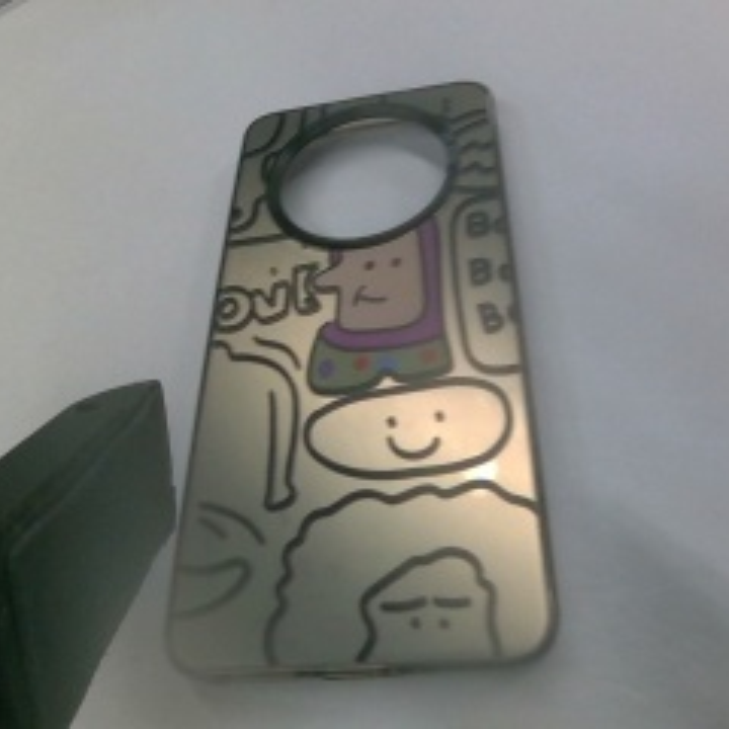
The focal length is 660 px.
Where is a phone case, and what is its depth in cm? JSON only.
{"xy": [366, 566], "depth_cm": 13.5}
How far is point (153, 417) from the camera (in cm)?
8.3
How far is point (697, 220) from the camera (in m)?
0.171
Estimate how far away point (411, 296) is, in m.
0.165
